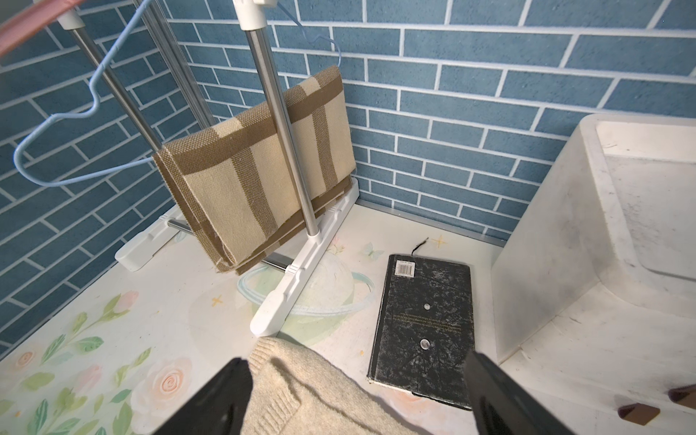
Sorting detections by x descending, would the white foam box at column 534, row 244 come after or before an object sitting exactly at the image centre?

before

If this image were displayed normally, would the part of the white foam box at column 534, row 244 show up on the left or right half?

right

